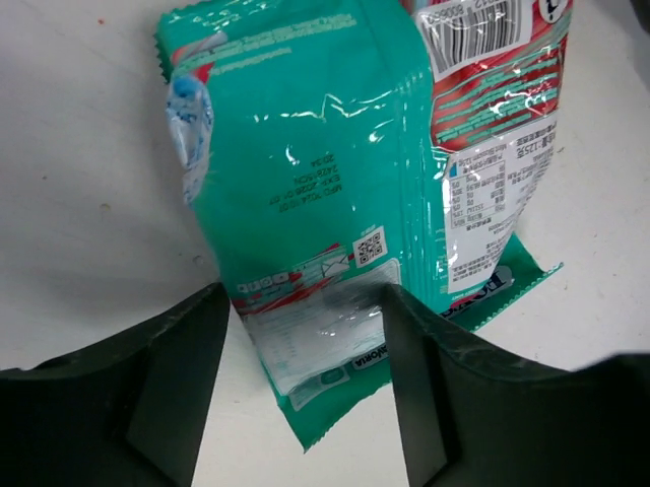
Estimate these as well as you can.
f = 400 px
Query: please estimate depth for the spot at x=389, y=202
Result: Approximately 120 mm
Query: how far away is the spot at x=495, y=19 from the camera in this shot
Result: Approximately 106 mm
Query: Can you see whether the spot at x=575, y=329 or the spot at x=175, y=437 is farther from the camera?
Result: The spot at x=575, y=329
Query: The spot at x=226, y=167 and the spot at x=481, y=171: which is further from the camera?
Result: The spot at x=481, y=171
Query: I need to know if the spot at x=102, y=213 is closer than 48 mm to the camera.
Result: No
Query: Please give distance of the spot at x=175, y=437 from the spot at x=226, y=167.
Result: Approximately 69 mm
